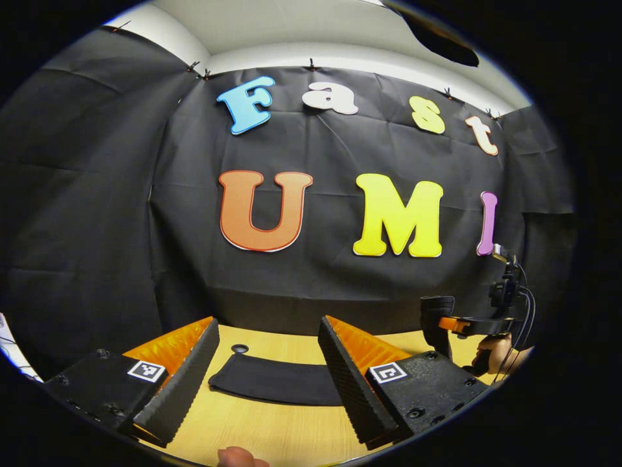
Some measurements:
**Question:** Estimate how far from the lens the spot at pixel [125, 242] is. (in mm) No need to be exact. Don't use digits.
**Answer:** four hundred fifty-nine millimetres

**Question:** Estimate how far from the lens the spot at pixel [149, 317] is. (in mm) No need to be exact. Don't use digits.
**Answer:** five hundred thirty-nine millimetres

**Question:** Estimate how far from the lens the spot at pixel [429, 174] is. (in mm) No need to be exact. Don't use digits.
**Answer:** six hundred sixty-six millimetres

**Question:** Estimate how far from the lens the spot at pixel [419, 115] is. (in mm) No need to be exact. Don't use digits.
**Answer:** six hundred eighty-three millimetres

